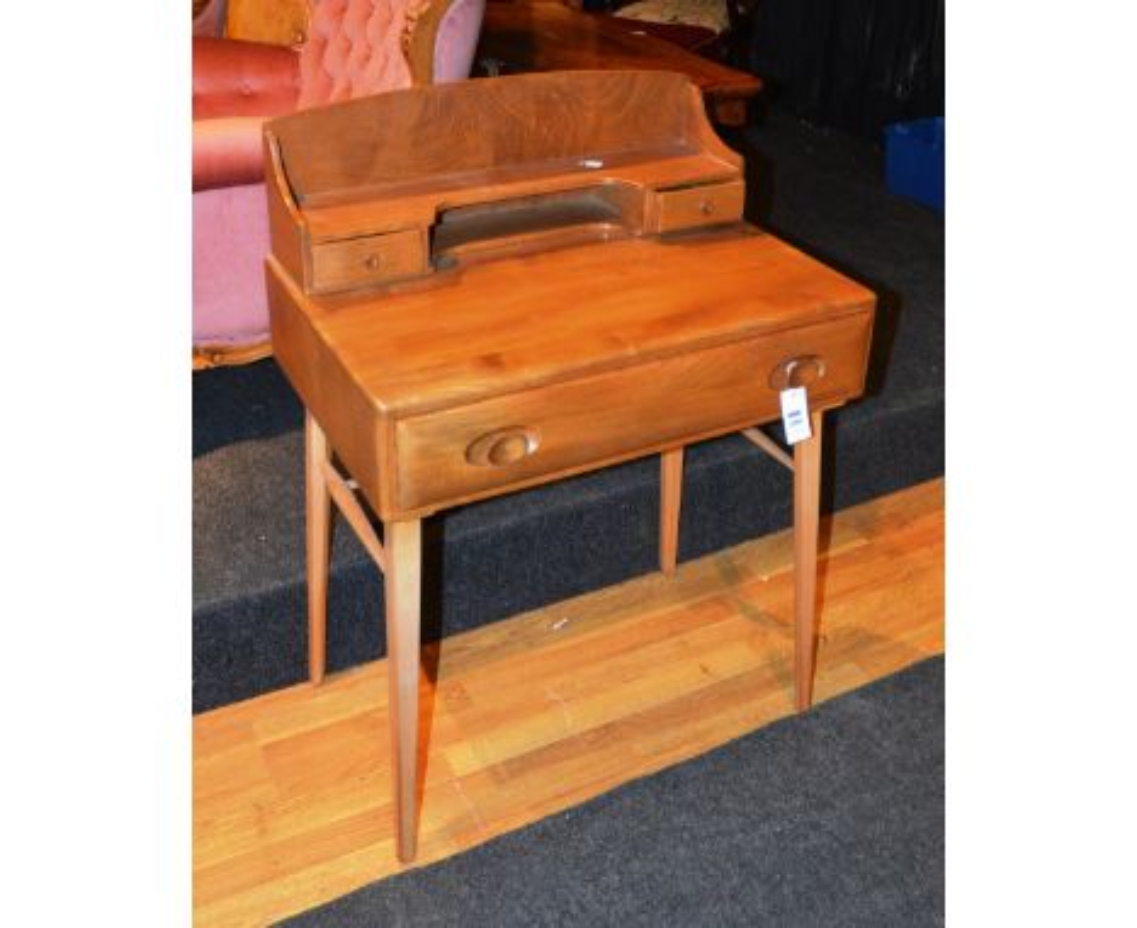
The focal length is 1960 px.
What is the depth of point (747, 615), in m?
3.37
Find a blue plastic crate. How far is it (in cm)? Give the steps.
Pixel: (914, 161)
Edges: (909, 122), (921, 202)
Size in pixels = sqrt((921 - 909)^2 + (202 - 122)^2) = 81 px
Real size: about 20.3 cm
Distance from the camera = focal length * real size / size in pixels = 1960 * 20.3 / 81 = 491.2 cm
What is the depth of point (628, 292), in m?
2.60
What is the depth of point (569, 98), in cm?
276.9
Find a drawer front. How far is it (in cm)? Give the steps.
Pixel: (620, 411)
Edges: (397, 474), (863, 348)
Size in pixels = sqrt((863 - 397)^2 + (474 - 348)^2) = 483 px
Real size: about 61.9 cm
Distance from the camera = focal length * real size / size in pixels = 1960 * 61.9 / 483 = 251.2 cm
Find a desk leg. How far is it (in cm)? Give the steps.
Pixel: (404, 669)
Edges: (402, 523), (404, 861)
Size in pixels = sqrt((404 - 402)^2 + (861 - 523)^2) = 338 px
Real size: about 43.9 cm
Distance from the camera = focal length * real size / size in pixels = 1960 * 43.9 / 338 = 254.6 cm
